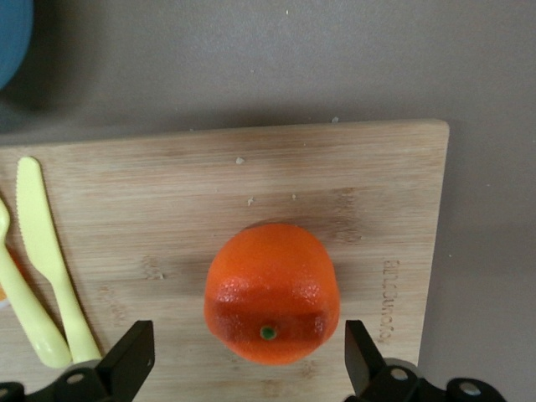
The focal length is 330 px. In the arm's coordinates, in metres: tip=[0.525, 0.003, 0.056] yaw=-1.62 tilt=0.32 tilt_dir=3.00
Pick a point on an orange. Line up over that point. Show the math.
Orange: pixel (272, 293)
Where the gripper would land: (250, 327)
Offset right in the image ≈ 0.012 m
Offset up in the image ≈ 0.025 m
Image right, in the arm's axes = (cos(yaw), sin(yaw)) = (cos(-1.62), sin(-1.62)) = (-0.049, -0.999)
Image up, in the arm's axes = (-sin(yaw), cos(yaw)) = (0.999, -0.049)
Move = offset right · image right + offset up · image up = 0.012 · (-0.049, -0.999) + 0.025 · (0.999, -0.049) = (0.024, -0.013) m
Goal = tip + move = (0.525, 0.003) + (0.024, -0.013) = (0.549, -0.010) m
Distance to move = √(0.024² + (-0.013)²) = 0.027 m
Lined up already (within 0.02 m)? 0.027 ≥ 0.02, so no
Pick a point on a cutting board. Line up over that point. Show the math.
Cutting board: pixel (251, 202)
Where the gripper would land: (250, 327)
Offset right in the image ≈ -0.001 m
Offset up in the image ≈ 0.047 m
Image right, in the arm's axes = (cos(yaw), sin(yaw)) = (cos(-1.62), sin(-1.62)) = (-0.049, -0.999)
Image up, in the arm's axes = (-sin(yaw), cos(yaw)) = (0.999, -0.049)
Move = offset right · image right + offset up · image up = -0.001 · (-0.049, -0.999) + 0.047 · (0.999, -0.049) = (0.047, -0.001) m
Goal = tip + move = (0.525, 0.003) + (0.047, -0.001) = (0.572, 0.002) m
Distance to move = √(0.047² + (-0.001)²) = 0.047 m
Lined up already (within 0.02 m)? 0.047 ≥ 0.02, so no
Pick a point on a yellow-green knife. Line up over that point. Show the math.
Yellow-green knife: pixel (47, 251)
Where the gripper would land: (250, 327)
Offset right in the image ≈ -0.130 m
Offset up in the image ≈ 0.018 m
Image right, in the arm's axes = (cos(yaw), sin(yaw)) = (cos(-1.62), sin(-1.62)) = (-0.049, -0.999)
Image up, in the arm's axes = (-sin(yaw), cos(yaw)) = (0.999, -0.049)
Move = offset right · image right + offset up · image up = -0.130 · (-0.049, -0.999) + 0.018 · (0.999, -0.049) = (0.024, 0.129) m
Goal = tip + move = (0.525, 0.003) + (0.024, 0.129) = (0.549, 0.132) m
Distance to move = √(0.024² + 0.129²) = 0.131 m
Lined up already (within 0.02 m)? 0.131 ≥ 0.02, so no
